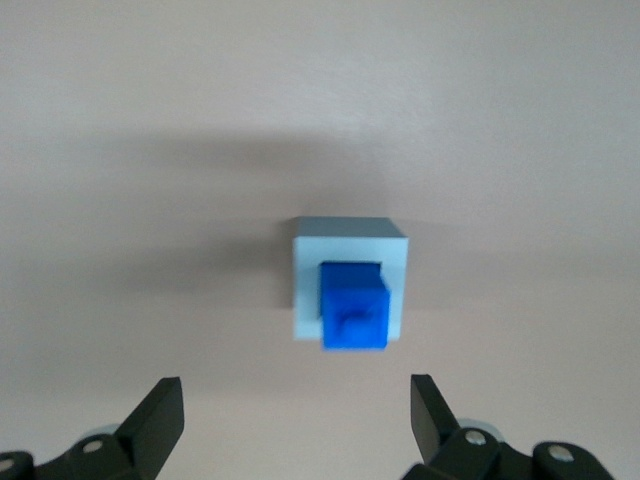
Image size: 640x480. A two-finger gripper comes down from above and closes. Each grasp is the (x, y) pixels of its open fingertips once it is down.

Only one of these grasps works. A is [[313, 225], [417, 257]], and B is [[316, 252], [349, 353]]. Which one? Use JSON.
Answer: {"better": "B", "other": "slips"}

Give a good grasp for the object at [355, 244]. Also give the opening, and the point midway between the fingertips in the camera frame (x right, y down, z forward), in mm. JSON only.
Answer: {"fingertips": [[293, 307], [397, 340]], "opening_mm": 88, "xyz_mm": [18, 66, 304]}

